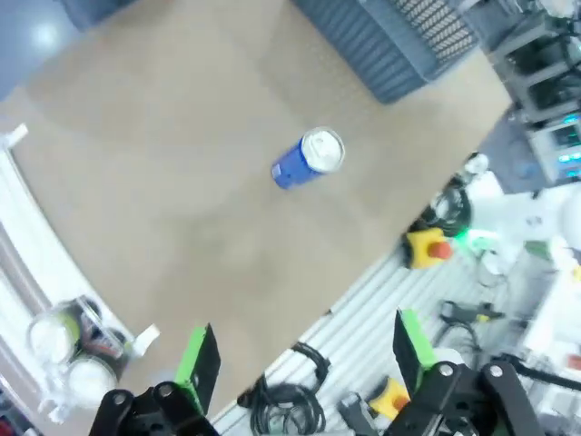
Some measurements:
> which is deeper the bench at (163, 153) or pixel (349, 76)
pixel (349, 76)
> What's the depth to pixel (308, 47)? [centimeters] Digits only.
48.8
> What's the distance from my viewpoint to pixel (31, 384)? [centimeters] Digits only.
33.9
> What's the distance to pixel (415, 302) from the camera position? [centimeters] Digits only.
71.2
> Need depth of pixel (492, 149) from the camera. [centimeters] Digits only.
185.4
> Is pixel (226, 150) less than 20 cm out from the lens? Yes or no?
No.
